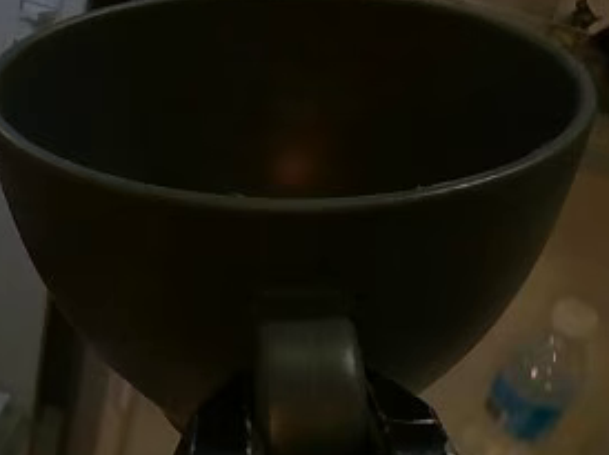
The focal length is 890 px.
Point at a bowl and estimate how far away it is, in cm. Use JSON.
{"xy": [292, 178], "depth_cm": 18.8}
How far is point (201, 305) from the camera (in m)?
0.109
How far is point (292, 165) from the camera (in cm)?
18.7
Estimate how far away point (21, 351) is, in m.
0.726
